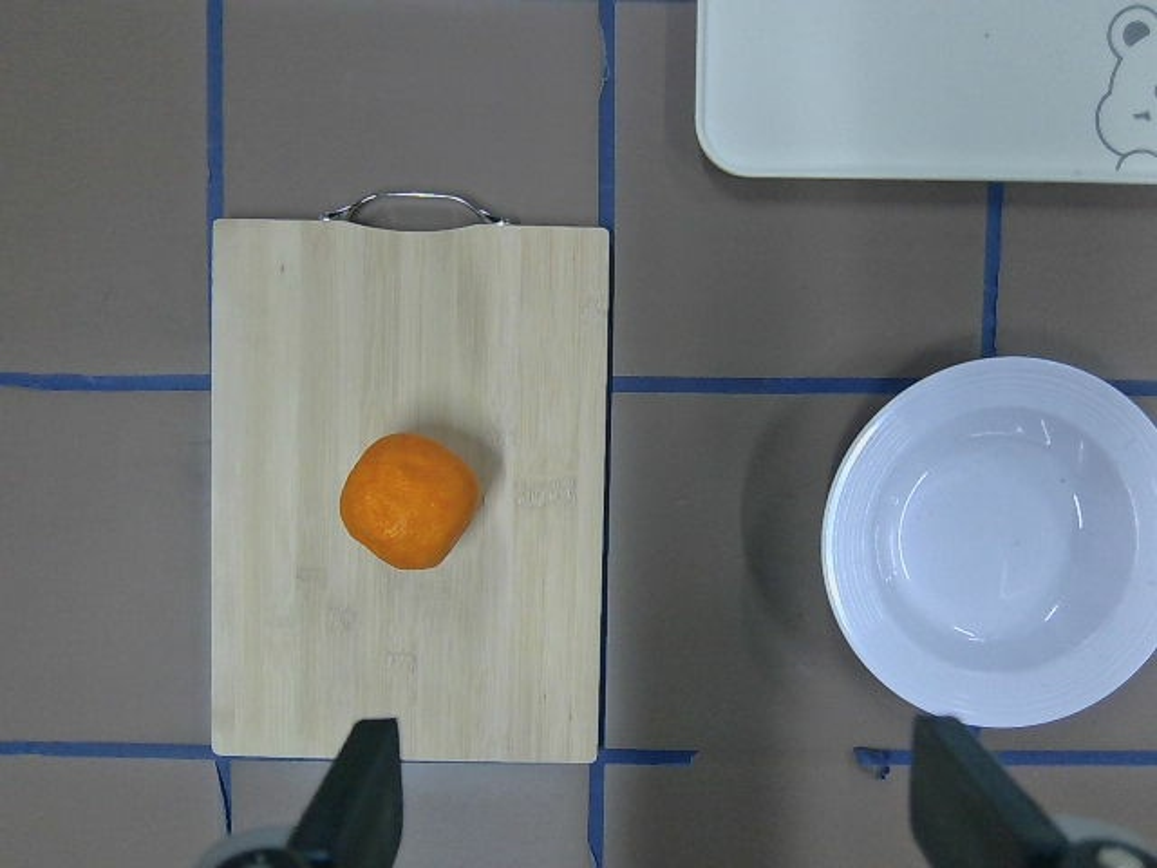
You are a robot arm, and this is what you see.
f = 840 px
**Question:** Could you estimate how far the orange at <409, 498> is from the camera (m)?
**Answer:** approximately 0.446 meters

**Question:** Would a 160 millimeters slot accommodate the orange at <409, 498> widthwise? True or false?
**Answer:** true

